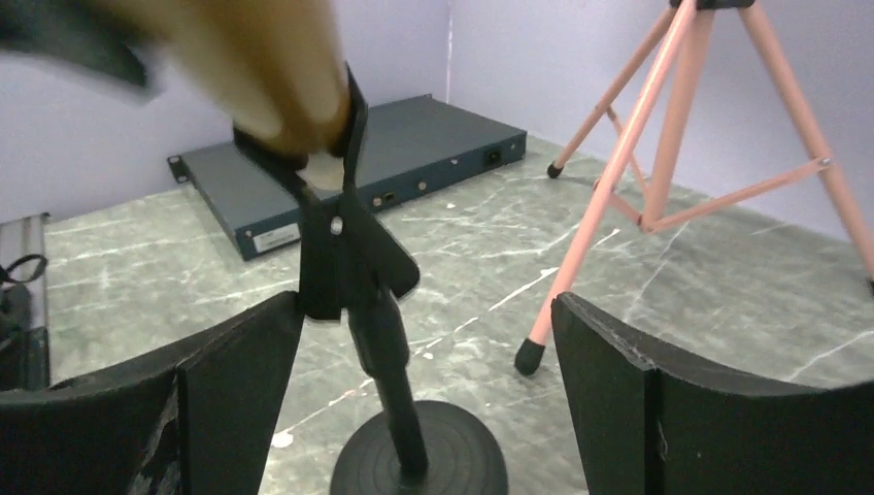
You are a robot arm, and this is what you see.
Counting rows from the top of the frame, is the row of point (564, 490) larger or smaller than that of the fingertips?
Larger.

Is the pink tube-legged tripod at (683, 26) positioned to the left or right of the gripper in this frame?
Right.

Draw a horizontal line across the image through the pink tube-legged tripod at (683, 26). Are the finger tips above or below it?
Below.

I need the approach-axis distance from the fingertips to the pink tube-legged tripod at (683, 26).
251 mm.

